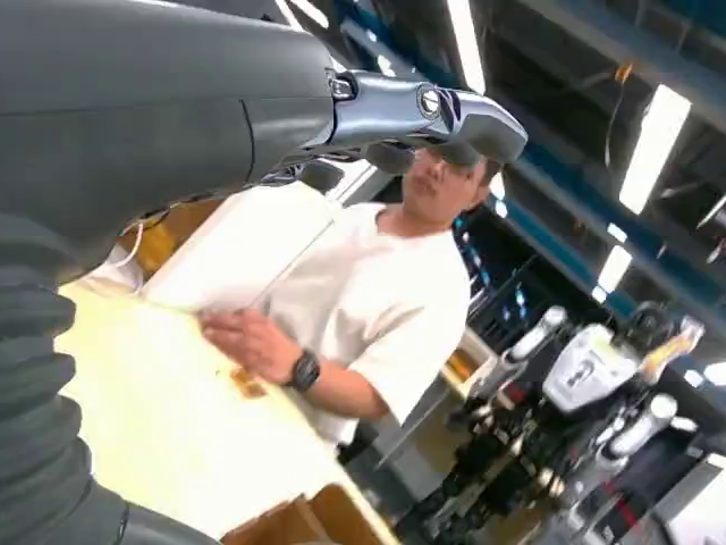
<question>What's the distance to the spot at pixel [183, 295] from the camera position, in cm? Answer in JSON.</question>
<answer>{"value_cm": 66.9}</answer>
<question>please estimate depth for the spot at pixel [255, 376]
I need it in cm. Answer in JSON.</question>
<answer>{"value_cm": 69.8}</answer>
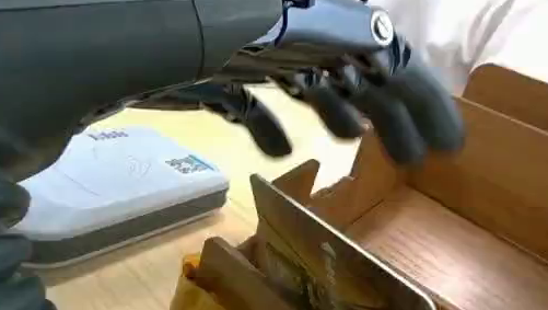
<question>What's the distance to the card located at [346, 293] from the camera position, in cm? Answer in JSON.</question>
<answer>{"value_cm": 10.3}</answer>
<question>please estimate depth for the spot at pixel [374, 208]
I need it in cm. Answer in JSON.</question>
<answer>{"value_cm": 21.9}</answer>
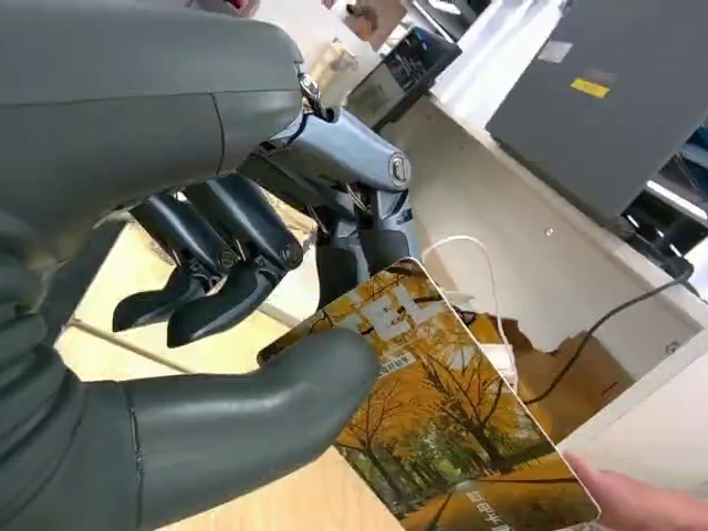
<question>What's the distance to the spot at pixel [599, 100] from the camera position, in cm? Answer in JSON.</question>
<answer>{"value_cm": 58.4}</answer>
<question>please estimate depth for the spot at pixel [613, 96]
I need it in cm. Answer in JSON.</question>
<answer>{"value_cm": 56.5}</answer>
